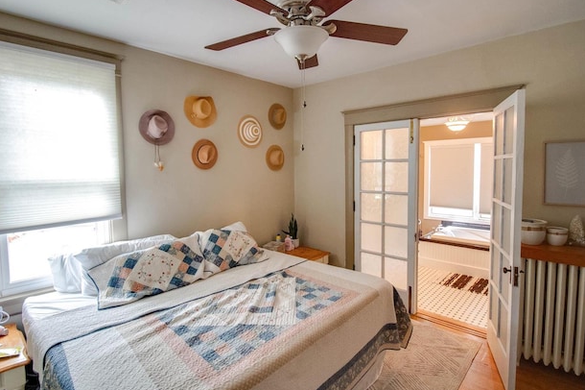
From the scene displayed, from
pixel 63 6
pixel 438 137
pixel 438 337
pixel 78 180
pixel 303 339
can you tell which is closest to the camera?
pixel 303 339

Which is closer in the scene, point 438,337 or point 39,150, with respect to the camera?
point 39,150

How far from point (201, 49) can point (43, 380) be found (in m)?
2.37

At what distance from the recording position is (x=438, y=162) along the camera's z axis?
5.11 metres

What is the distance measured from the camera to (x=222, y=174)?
3078mm

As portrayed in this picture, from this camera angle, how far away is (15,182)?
1.88 m

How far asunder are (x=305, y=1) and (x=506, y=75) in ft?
6.12

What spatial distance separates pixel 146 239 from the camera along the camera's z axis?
2.32m

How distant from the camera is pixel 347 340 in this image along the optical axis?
167cm

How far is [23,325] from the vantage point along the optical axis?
181cm

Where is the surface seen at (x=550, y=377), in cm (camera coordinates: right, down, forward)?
(182, 128, 212)

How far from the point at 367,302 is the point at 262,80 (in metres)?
2.61

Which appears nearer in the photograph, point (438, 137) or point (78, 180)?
point (78, 180)

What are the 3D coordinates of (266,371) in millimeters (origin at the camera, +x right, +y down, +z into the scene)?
(-110, 729, 1239)

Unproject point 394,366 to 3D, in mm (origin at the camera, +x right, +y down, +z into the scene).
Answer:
(768, 1288, 2258)

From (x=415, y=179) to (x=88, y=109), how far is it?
2821 millimetres

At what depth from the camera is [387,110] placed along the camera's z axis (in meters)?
3.01

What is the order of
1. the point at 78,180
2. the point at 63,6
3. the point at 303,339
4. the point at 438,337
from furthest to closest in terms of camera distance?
the point at 438,337 > the point at 78,180 > the point at 63,6 > the point at 303,339

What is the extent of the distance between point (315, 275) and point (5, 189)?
6.88 feet

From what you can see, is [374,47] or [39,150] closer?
[39,150]

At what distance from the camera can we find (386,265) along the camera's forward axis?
3.19 metres

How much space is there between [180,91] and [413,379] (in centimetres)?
297

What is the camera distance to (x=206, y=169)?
2935 millimetres
